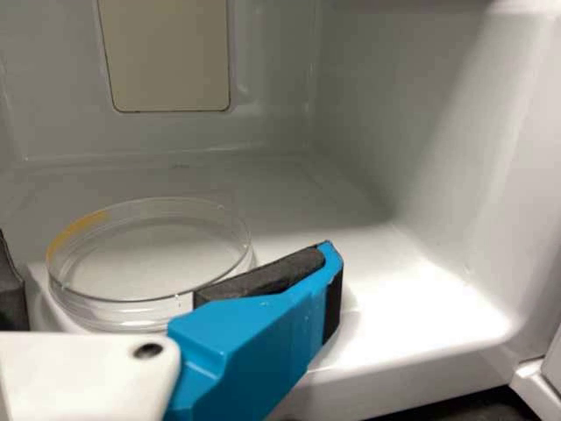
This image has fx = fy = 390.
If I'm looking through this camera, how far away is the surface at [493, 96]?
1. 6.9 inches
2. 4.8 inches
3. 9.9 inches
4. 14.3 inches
1.
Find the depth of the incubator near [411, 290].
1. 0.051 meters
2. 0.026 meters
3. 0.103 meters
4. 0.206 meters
4.
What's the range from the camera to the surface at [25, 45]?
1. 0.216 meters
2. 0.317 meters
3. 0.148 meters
2.
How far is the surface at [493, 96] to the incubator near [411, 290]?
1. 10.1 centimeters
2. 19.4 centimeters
1.
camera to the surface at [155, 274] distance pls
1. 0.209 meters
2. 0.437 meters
1.
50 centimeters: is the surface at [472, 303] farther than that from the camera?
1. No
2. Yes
1.
